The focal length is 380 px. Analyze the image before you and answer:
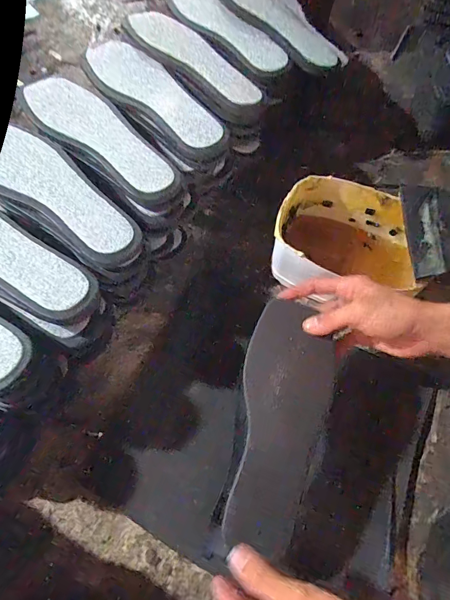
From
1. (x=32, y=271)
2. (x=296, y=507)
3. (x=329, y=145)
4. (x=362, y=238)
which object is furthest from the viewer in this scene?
(x=329, y=145)

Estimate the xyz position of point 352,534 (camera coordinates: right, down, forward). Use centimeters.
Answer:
(14.3, 26.3, 42.8)

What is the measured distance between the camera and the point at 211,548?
1.353 feet

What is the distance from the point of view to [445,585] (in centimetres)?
39.9

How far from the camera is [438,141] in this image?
2.136ft

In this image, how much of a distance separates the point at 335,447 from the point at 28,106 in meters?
0.579

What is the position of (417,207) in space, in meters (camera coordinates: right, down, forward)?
(0.222, -0.107, 0.440)

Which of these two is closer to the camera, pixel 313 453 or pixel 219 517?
pixel 219 517

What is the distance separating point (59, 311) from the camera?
37.5cm

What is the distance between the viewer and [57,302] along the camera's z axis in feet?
1.242

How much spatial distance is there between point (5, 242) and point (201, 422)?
0.304 meters

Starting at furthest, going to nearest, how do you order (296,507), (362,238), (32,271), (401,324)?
1. (362,238)
2. (296,507)
3. (32,271)
4. (401,324)

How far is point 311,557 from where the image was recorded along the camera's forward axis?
41.7 centimetres

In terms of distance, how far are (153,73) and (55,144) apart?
16.8 cm

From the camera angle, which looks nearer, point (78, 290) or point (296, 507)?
point (78, 290)

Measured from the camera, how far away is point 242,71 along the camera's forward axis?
533 millimetres

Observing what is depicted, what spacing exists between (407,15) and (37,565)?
0.857 meters

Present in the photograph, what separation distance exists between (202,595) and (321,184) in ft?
1.600

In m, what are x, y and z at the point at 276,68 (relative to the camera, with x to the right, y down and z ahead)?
(0.072, -0.324, 0.533)

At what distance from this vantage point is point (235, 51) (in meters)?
0.538

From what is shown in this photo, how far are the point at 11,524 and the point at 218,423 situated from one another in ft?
0.830

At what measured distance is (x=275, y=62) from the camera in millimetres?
531
